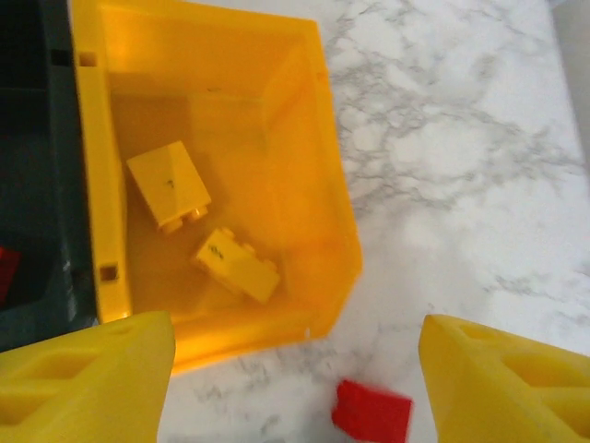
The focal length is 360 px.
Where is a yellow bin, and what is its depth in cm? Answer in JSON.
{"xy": [325, 167], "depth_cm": 19.0}
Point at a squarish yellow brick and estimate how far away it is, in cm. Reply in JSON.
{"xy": [168, 185], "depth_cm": 19.7}
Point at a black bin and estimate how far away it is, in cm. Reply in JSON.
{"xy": [37, 137], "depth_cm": 20.3}
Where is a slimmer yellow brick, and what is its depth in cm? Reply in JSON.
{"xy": [237, 265], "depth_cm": 20.5}
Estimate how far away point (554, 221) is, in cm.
38.1
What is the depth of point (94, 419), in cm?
6.1
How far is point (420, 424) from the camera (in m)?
0.277
